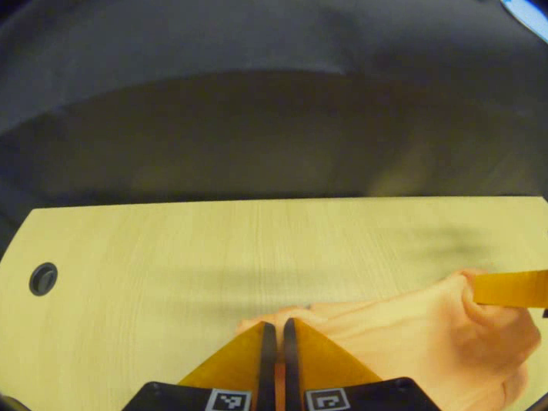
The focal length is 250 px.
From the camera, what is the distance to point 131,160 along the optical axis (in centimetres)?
28.8

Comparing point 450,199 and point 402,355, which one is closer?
point 402,355

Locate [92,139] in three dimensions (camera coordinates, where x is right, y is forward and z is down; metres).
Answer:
(-0.246, 0.257, -0.105)

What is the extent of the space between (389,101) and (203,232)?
30.4 cm

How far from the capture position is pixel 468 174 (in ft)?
1.07

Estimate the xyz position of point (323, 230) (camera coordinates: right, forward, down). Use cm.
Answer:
(6.7, 32.3, 3.8)

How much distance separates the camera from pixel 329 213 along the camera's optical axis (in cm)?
34.9

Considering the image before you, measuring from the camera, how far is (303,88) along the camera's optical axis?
0.24m

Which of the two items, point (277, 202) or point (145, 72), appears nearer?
point (145, 72)

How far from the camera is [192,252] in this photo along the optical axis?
0.959 feet

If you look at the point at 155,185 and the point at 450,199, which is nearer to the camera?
the point at 155,185

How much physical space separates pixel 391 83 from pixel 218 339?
364mm

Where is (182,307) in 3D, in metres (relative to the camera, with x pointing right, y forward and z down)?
(-0.100, 0.230, 0.123)

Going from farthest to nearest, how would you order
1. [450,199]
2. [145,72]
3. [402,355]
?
[450,199] > [145,72] > [402,355]

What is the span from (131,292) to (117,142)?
0.704 ft

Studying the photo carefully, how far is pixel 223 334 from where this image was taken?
207 mm

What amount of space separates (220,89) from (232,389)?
28.2 centimetres

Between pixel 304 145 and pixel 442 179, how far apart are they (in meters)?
0.24

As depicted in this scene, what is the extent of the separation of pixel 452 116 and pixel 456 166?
0.339 ft

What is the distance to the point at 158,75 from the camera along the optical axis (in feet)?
0.71

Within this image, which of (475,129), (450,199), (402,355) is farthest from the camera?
(450,199)

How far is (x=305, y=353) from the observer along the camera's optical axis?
102 millimetres

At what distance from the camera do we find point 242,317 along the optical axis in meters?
0.23
